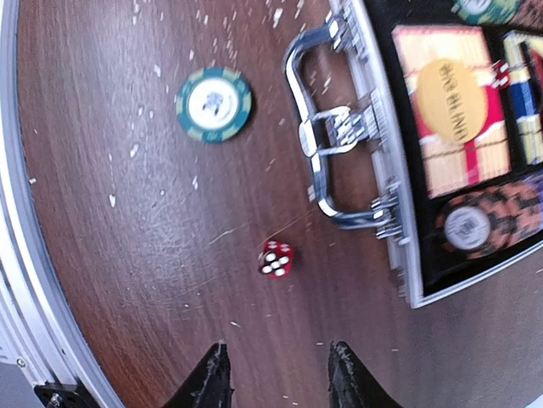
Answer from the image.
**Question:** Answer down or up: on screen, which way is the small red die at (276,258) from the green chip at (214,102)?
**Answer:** Down

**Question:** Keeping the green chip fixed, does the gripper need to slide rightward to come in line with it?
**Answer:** No

